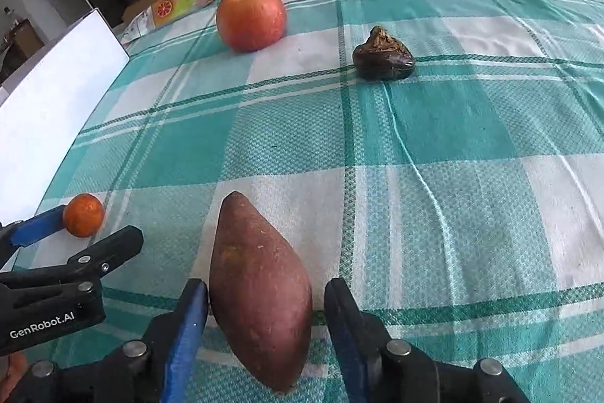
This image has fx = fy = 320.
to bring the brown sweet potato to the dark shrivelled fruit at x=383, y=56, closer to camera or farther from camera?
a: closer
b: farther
b: farther
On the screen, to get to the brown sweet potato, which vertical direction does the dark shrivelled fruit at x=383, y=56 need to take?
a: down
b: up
a: down
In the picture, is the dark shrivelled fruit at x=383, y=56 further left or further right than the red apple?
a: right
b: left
a: right
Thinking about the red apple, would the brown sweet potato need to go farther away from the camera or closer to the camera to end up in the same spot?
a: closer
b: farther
b: farther
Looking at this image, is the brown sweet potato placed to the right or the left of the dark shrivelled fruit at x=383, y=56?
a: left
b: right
a: left
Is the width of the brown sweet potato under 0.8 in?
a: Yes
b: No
b: No
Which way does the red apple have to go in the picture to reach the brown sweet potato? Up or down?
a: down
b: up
a: down
